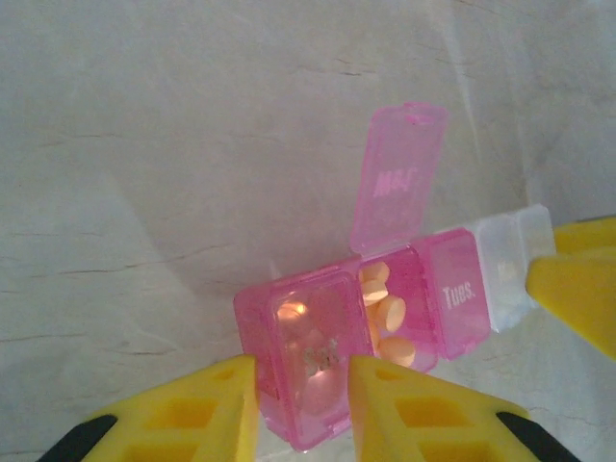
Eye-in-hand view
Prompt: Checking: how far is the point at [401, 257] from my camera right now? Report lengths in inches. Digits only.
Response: 4.6

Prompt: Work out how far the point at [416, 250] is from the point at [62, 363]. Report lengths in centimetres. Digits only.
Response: 10.1

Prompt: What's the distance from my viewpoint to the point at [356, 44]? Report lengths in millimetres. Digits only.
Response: 143

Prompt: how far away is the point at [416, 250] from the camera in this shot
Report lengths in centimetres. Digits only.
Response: 11.9

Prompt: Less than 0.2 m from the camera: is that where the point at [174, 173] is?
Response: Yes

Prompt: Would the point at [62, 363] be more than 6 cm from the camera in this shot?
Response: Yes

